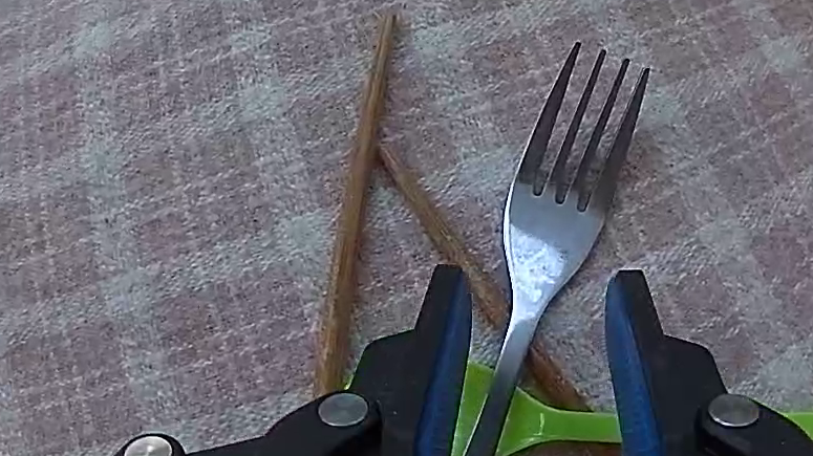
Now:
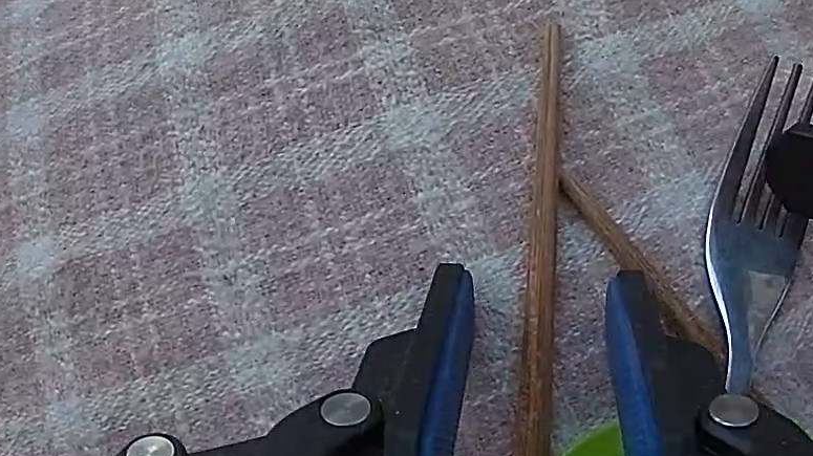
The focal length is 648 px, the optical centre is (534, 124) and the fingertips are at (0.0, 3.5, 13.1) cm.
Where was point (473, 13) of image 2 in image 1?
[326, 5]
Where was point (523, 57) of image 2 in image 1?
[363, 43]
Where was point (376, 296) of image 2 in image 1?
[218, 241]
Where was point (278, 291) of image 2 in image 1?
[145, 234]
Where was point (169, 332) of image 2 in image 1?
[62, 265]
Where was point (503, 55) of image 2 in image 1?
[345, 42]
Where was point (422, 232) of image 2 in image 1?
[259, 190]
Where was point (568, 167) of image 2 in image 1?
[387, 139]
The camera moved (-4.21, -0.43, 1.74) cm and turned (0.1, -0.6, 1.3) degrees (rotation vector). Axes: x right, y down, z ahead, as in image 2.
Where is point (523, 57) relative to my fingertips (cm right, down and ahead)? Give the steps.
Same point in image 1: (363, 43)
Lens distortion: small
Without the rotation = (363, 43) rotated by (-0.1, 0.6, -1.3) degrees = (369, 48)
Disparity in x = 369 - 523 = -154 px
Pixels from centre = 369 - 534 = -165 px
Depth = (focal length × move right - pixels from centre × move ahead) / disparity = (648 × (-4.21) - (-165) × 1.74) / (-154) = (-2728.08 - (-287.1)) / (-154) = -2440.98 / (-154) = 15.9 cm
Right of the camera = (x - centre x) × depth / focal length = (523 - 534) × 15.9 / 648 = -0.3 cm
Down from the camera = (y - centre y) × depth / focal length = (57 - 124) × 15.9 / 648 = -1.6 cm
From the fingertips = (right, down, depth) - fingertips = (-0.3, -1.6, 15.9) - (0.0, 3.5, 13.1) = (-0.3, -5.1, 2.8) cm
Between the fingers? no
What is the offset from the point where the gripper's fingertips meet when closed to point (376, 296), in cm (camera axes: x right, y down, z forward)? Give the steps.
Same point in image 1: (218, 241)
Lens distortion: too large to triangulate
Depth by eye ≈ 12.4 cm
Right of the camera ≈ -3.2 cm
Down from the camera ≈ 3.5 cm
From the fingertips = (right, down, depth) - fingertips = (-3.2, 3.5, 12.4) - (0.0, 3.5, 13.1) = (-3.2, 0.0, -0.7) cm
Between the fingers? maybe
